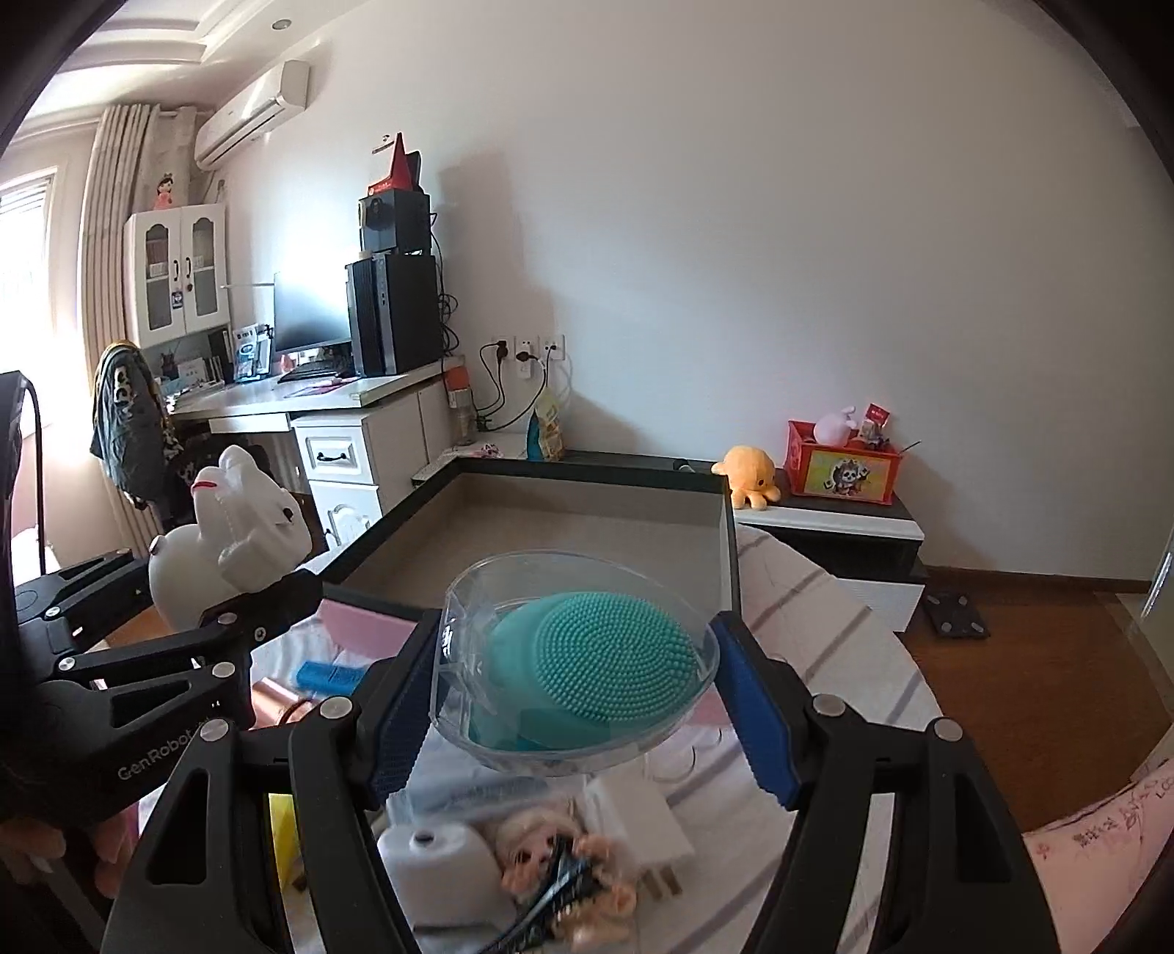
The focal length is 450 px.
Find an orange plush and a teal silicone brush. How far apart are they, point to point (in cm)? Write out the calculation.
Orange plush: at (748, 470), depth ~ 110.9 cm
Teal silicone brush: at (608, 660), depth ~ 9.2 cm
Offset in the image plane ~ 44.7 cm
Depth offset = 110.9 - 9.2 = 101.7 cm
Total distance = sqrt(offset in the image plane**2 + depth offset**2) = sqrt(44.7**2 + 101.7**2) = 111.1 cm
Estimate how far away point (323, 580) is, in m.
0.278
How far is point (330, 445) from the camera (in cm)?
111.0
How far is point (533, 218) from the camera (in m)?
1.220
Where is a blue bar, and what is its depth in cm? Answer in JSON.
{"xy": [326, 674], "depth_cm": 25.1}
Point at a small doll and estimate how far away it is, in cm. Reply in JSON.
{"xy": [528, 844], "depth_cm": 14.7}
